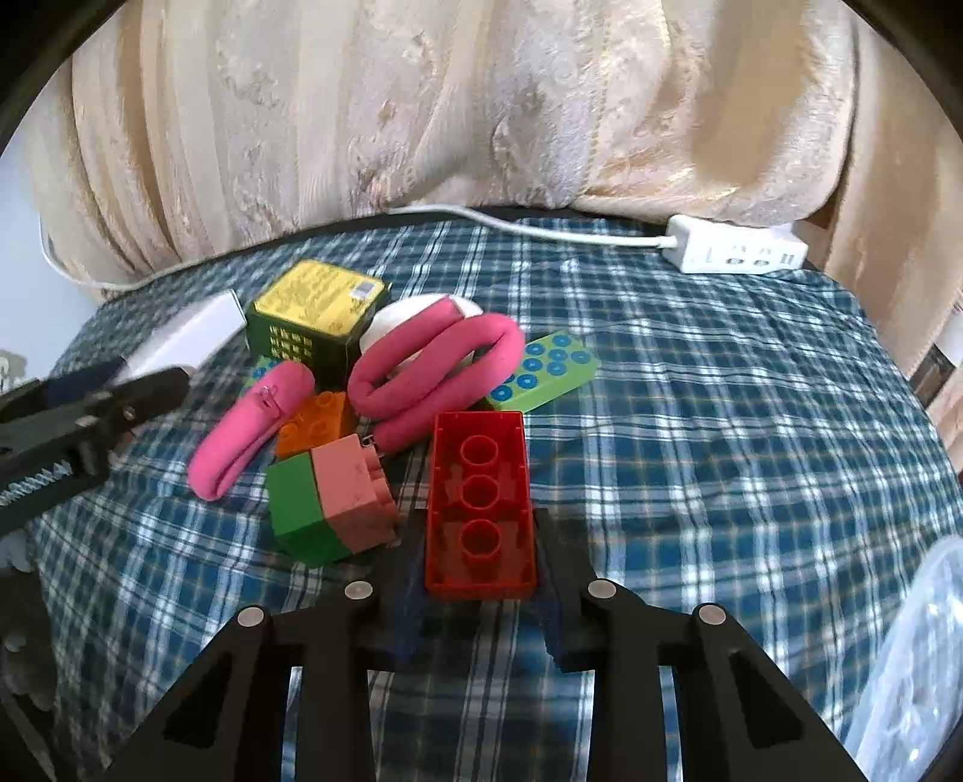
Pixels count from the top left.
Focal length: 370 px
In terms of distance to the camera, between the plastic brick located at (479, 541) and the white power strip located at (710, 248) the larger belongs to the white power strip.
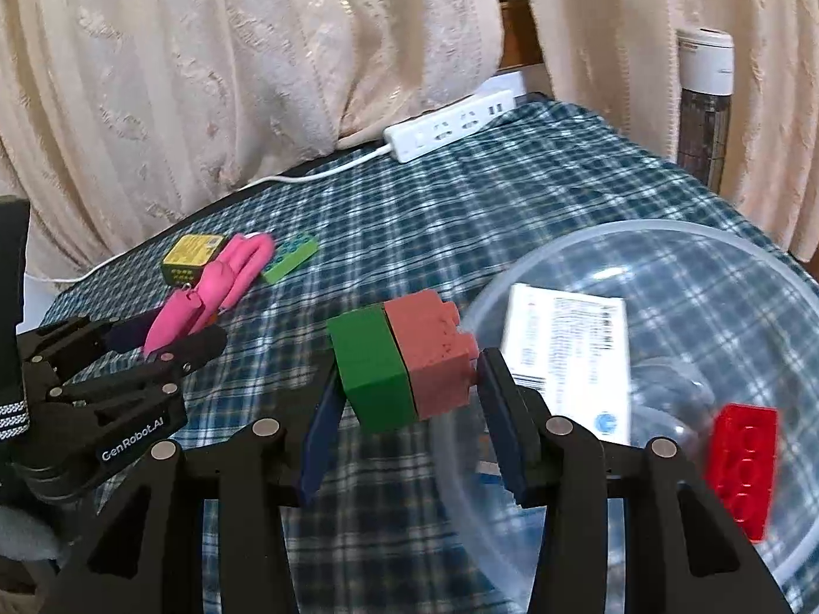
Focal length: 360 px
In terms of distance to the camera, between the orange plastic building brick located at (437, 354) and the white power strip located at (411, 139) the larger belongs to the white power strip.
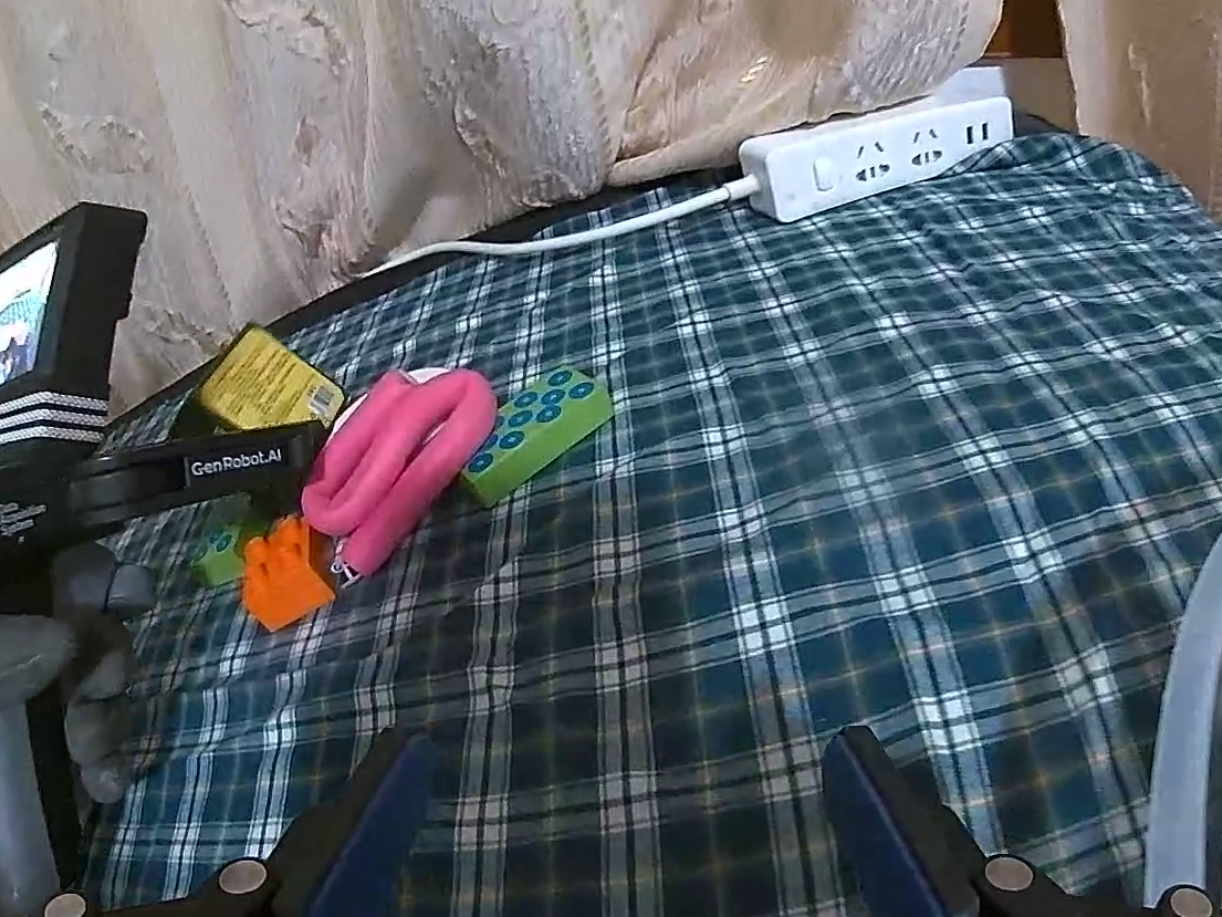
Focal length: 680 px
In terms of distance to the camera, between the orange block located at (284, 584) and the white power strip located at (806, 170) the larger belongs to the white power strip.
